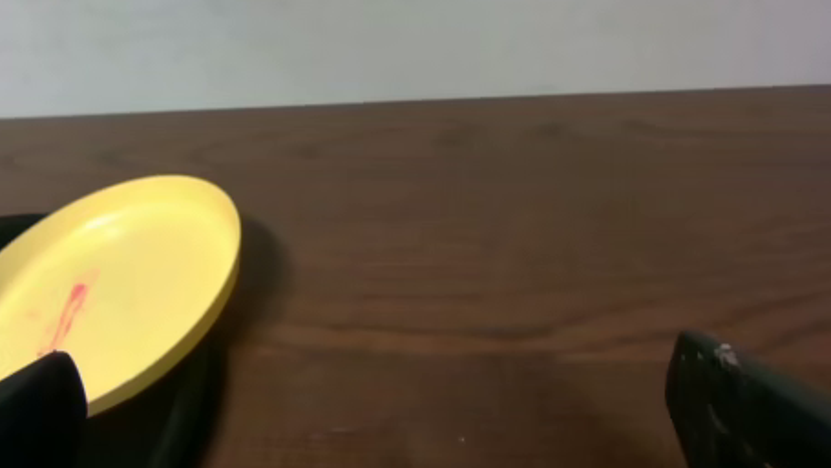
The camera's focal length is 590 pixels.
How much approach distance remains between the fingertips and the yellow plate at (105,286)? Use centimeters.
23.7 cm

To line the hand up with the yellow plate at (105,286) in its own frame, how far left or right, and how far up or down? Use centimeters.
16.1 cm left / 14.7 cm down

